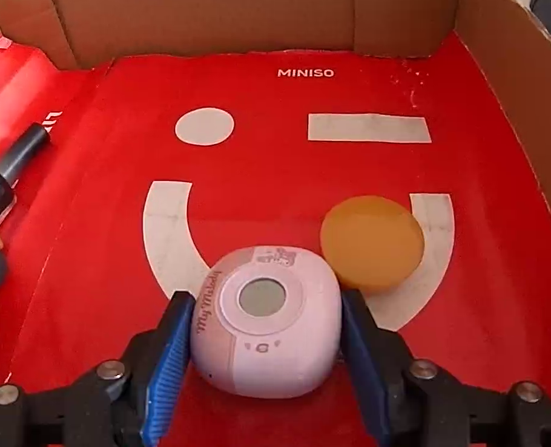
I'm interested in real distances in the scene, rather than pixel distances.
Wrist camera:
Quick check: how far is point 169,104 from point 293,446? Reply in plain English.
About 0.187 m apart.
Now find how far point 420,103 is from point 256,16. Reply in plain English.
Best guess: 0.116 m.
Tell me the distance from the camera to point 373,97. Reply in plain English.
It's about 0.200 m away.
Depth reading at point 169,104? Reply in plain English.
Somewhere near 0.205 m.
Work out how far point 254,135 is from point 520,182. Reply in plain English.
I get 0.130 m.
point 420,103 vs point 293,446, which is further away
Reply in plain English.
Farther: point 420,103
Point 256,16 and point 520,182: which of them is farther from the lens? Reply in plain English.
Probably point 256,16.
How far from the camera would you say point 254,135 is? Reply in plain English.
The camera is 0.187 m from point 254,135.
